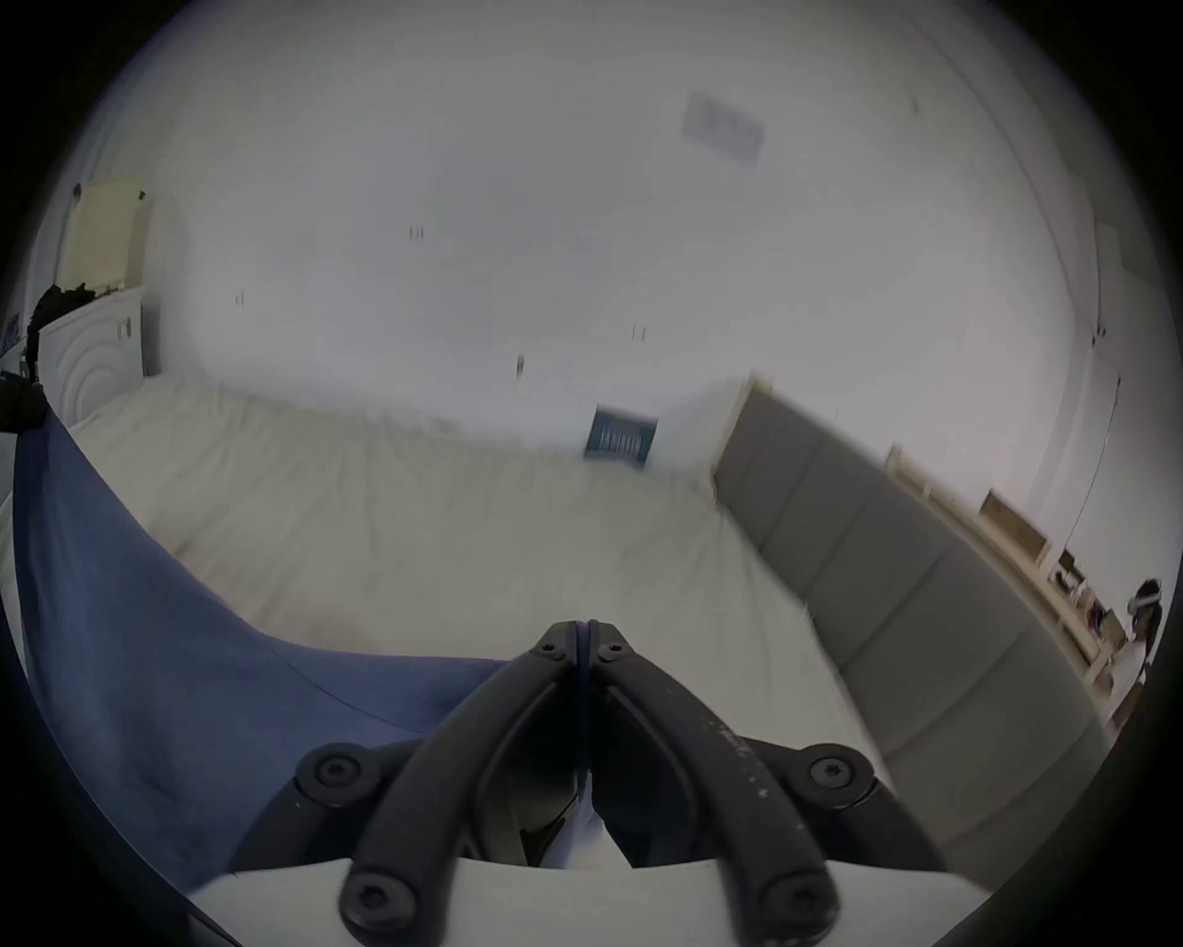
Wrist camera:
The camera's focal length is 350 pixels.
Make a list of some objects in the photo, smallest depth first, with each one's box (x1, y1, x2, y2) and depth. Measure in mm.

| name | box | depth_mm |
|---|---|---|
| white bed sheet | [73, 375, 886, 776] | 409 |
| blue box | [584, 406, 657, 469] | 965 |

